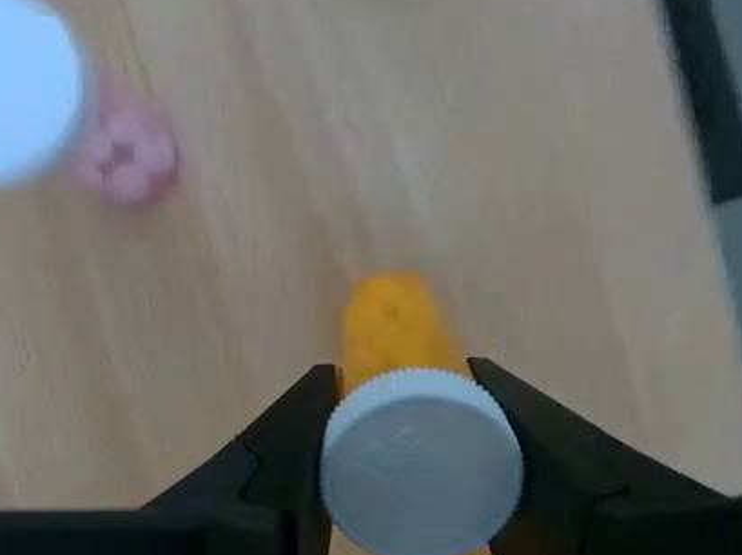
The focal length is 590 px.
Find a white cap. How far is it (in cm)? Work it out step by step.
Location: (423, 467)
Edge pixels: (322, 465), (523, 465)
Size in pixels = 523 - 322 = 201 px
Actual size ≈ 2.5 cm
Depth = focal length × actual size / size in pixels = 590 × 2.5 / 201 = 7.3 cm
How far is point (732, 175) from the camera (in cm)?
58.9
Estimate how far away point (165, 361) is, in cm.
13.7
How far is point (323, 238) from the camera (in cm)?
13.5
